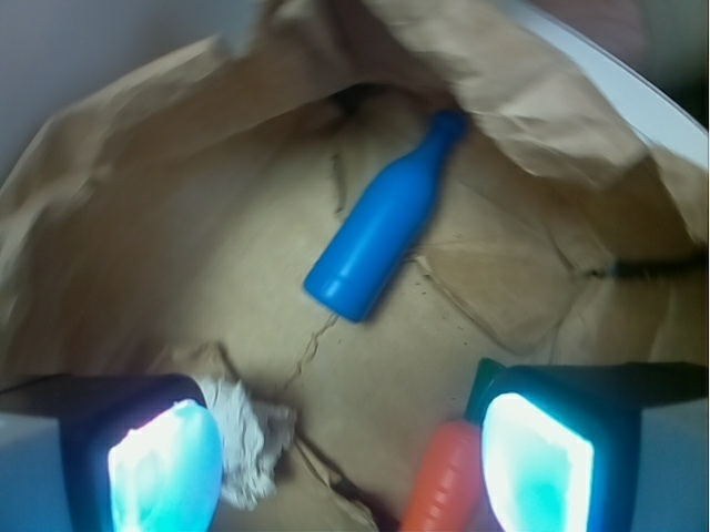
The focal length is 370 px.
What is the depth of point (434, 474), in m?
0.155
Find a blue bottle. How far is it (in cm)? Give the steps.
Location: (346, 282)
Edges: (365, 191), (422, 228)
Apparent size = √((422 - 365)² + (228 - 191)²) = 68 px
Real size ≈ 3.1 cm
Depth = focal length · real size / apparent size = 370 · 3.1 / 68 = 16.9 cm
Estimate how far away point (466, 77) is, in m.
0.097
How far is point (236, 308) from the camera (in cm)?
19.5
